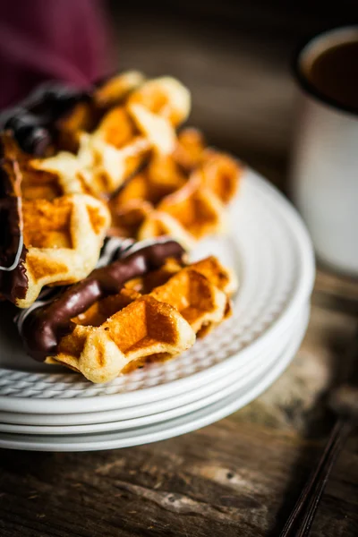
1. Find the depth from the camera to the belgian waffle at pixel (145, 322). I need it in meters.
0.363 m
